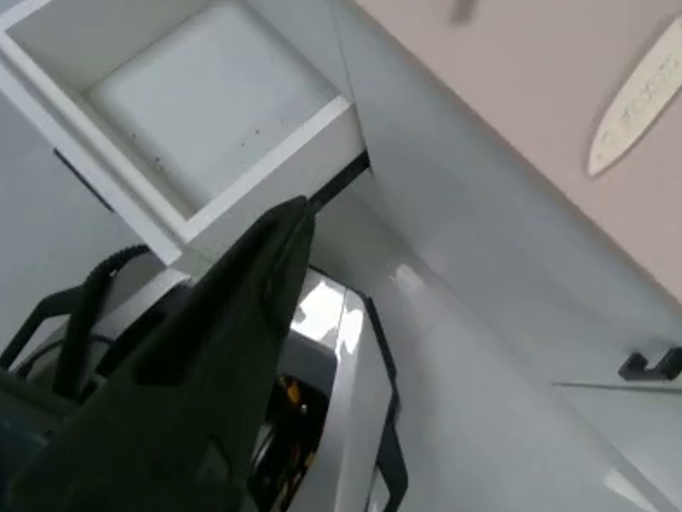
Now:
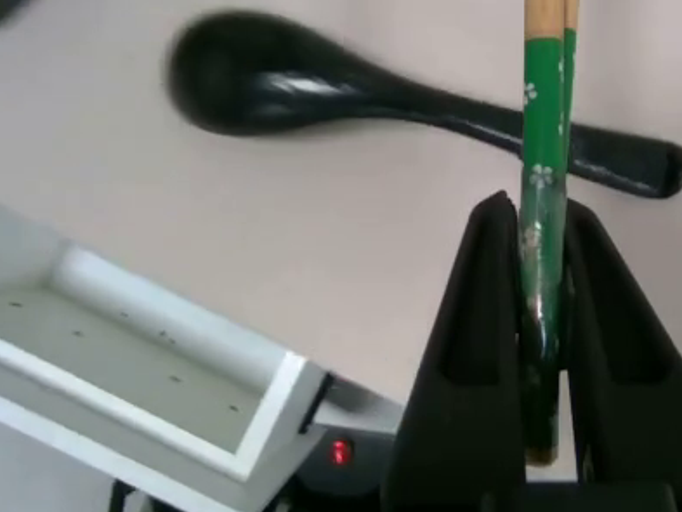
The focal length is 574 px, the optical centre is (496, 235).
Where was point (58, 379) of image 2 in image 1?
[83, 123]
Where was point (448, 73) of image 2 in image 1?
out of view
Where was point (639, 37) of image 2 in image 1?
out of view
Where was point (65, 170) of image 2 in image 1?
out of view
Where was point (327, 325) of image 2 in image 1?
out of view
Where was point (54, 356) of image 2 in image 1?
[86, 113]
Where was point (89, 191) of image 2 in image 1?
out of view
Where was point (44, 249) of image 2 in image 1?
[107, 53]
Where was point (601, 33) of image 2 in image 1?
out of view
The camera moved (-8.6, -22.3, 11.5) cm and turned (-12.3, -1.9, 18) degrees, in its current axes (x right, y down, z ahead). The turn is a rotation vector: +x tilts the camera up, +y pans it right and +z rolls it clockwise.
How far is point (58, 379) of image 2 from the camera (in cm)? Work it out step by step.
Match in image 1: (83, 123)
Lens distortion: small
With the camera's turn undone = (83, 123) rotated by (12.3, 1.9, -18) degrees = (61, 131)
Parallax in y = 131 - 379 = -248 px
Pixels from centre = 131 - 235 = -104 px
Depth = (focal length × move down - pixels from centre × move ahead) / parallax = (574 × (-22.3) - (-104) × 11.5) / (-248) = (-12800.2 - (-1196)) / (-248) = -11604.2 / (-248) = 46.8 cm
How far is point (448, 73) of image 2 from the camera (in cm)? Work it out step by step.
Match in image 1: out of view, so can't triangulate
Estimated depth ≈ 18.2 cm
